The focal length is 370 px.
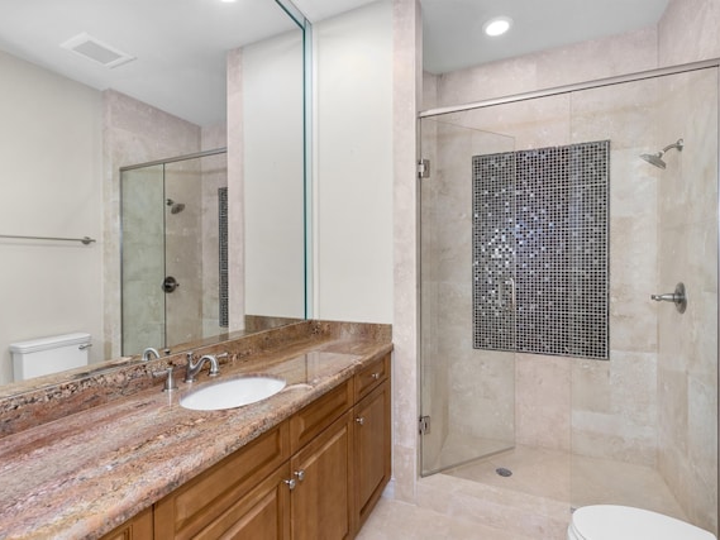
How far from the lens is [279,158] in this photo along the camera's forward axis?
213 centimetres

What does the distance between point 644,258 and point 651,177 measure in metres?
0.43

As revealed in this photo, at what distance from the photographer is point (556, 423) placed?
2.45m

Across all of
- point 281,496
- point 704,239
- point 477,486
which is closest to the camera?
point 281,496

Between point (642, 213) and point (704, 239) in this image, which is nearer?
point (704, 239)

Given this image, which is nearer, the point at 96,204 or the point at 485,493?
the point at 96,204

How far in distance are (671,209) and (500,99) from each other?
1.02 m

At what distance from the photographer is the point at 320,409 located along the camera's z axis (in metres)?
1.38

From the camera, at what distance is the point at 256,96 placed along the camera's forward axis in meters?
2.02

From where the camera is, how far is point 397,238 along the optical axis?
6.66 feet

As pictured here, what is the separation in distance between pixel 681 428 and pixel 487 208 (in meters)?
1.49

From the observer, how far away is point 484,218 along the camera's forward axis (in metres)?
2.31

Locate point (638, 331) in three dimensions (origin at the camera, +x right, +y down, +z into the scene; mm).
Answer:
(1550, 345, 2070)

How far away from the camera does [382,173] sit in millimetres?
2060

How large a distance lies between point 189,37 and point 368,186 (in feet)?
3.51

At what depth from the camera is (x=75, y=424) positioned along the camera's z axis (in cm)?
104

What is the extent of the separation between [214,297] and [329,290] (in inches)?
27.3

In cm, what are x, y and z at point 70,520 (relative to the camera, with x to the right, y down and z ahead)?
(-48, 42, 62)

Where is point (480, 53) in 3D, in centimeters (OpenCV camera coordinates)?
(82, -148, 255)

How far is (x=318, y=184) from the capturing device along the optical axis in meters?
2.23

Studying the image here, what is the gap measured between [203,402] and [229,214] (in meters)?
0.90

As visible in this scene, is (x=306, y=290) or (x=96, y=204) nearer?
(x=96, y=204)

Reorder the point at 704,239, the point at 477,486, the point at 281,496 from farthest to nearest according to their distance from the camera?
1. the point at 477,486
2. the point at 704,239
3. the point at 281,496
